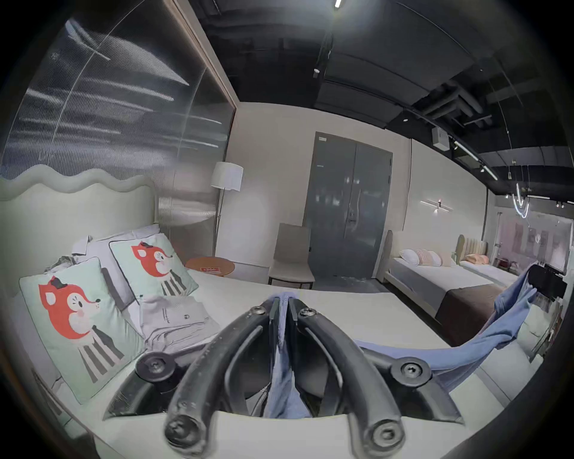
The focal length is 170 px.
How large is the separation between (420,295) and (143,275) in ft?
8.74

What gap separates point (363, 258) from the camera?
2771 mm

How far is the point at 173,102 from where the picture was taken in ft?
3.22

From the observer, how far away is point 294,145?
2.48 meters

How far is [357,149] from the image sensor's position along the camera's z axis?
2490 mm

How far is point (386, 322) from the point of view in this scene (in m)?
0.79

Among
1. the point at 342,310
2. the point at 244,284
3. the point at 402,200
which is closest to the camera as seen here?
the point at 342,310

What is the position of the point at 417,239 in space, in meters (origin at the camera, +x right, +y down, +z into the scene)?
(2.391, 0.182, 2.527)

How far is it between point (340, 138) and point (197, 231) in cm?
257.9

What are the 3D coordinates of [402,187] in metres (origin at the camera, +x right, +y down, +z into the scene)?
(2.094, -0.761, 2.581)

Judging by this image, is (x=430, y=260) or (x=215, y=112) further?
(x=430, y=260)

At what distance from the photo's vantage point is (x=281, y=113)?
238.9 cm

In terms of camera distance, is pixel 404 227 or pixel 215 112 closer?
pixel 215 112

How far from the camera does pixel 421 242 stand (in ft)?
8.25

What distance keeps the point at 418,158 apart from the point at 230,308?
3.77 metres

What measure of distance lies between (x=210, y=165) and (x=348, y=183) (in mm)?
2106

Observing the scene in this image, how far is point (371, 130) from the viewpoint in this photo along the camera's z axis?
2430mm

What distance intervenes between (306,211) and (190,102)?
2.16m

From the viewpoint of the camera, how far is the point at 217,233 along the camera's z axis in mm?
2619

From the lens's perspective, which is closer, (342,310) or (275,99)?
(342,310)

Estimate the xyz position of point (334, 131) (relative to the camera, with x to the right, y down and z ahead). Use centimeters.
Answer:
(78.5, -161.8, 244.1)

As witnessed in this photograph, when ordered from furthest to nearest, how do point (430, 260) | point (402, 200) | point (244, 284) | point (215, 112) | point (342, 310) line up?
point (402, 200)
point (430, 260)
point (215, 112)
point (244, 284)
point (342, 310)

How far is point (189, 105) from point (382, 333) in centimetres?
238.0
